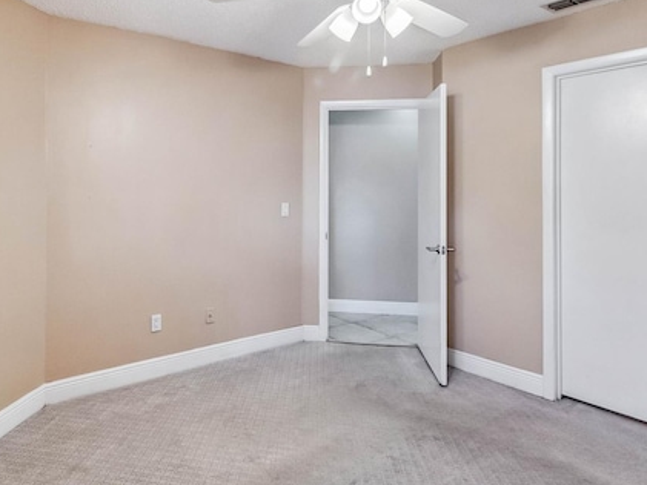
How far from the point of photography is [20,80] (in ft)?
7.50

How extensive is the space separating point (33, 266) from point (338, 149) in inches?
130

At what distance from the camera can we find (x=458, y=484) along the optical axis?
83.3 inches

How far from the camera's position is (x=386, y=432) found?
8.31 feet

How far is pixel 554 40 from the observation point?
2856mm

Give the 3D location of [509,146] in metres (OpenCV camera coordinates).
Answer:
(1.20, -0.64, 3.11)

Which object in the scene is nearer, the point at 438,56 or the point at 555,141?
the point at 555,141

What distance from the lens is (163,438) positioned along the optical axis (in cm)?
235

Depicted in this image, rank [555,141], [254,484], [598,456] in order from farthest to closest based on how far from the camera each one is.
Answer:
[555,141]
[598,456]
[254,484]

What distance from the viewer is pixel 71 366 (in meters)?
2.73

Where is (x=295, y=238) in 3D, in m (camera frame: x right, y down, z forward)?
(-0.25, -0.04, 3.86)

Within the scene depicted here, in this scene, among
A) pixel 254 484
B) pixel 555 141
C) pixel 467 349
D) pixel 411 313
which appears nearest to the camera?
pixel 254 484

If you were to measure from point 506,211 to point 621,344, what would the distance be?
97 cm

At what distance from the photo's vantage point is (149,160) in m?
2.96

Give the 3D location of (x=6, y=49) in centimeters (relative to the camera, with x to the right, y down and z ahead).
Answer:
(-165, -101, 218)

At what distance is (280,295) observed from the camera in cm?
380

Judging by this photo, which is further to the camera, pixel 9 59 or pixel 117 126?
pixel 117 126

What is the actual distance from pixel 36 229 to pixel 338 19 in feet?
6.54

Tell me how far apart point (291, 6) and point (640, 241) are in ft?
7.57

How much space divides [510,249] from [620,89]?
1.10 meters

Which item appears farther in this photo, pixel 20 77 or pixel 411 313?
pixel 411 313

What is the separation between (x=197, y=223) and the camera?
128 inches

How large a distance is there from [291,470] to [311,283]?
193 cm
